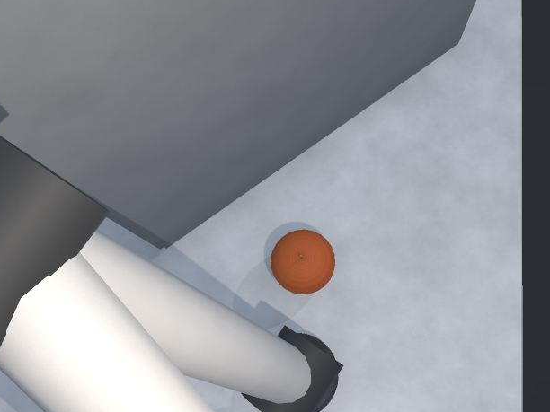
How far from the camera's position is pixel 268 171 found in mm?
737

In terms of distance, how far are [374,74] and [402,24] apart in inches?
3.17

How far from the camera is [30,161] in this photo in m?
0.219

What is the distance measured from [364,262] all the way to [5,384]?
430 mm

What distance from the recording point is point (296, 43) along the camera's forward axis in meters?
0.501

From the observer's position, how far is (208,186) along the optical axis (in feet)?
2.146

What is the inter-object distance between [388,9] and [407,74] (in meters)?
0.207

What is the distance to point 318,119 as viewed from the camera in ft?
2.267

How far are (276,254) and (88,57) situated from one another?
0.361m

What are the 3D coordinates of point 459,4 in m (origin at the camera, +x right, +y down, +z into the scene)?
(0.199, -0.217, 0.657)

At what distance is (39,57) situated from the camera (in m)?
0.336

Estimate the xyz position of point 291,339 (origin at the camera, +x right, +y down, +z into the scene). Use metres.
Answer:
(0.015, 0.122, 0.568)

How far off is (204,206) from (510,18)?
45.5 centimetres

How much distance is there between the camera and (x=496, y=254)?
70.8 centimetres

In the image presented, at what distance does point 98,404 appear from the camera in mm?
254

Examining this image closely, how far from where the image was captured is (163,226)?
67.4 cm

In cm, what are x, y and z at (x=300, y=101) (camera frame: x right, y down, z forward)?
(2.5, -10.3, 61.3)
